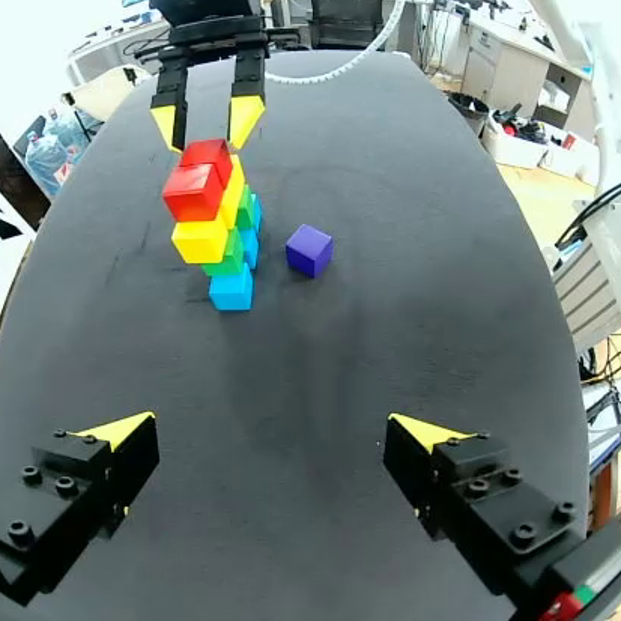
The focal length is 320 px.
**how wide would u say the yellow cube near (200, 239) is
A: 0.037m B: 0.014m C: 0.059m D: 0.023m**
A

